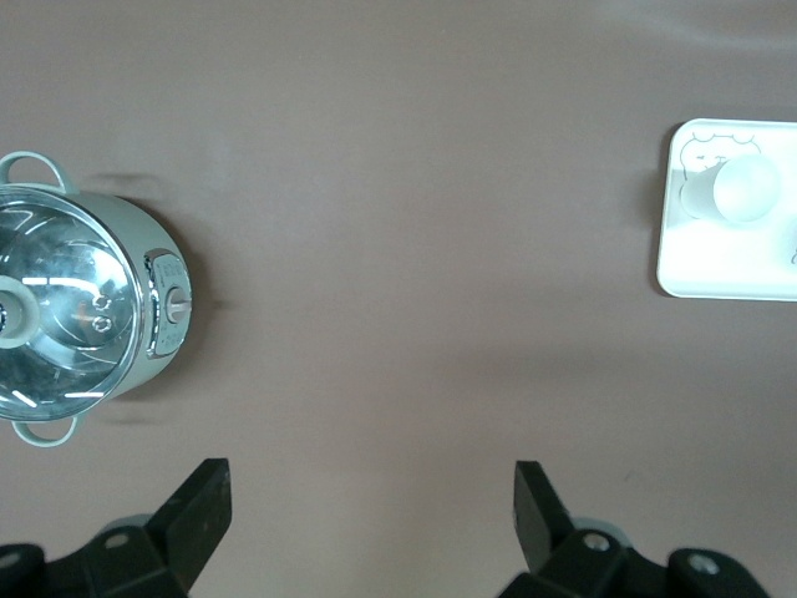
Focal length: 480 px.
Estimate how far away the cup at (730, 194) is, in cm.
51.9
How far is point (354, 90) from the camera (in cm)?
59.1
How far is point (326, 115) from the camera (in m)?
0.59
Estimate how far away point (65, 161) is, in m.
0.60
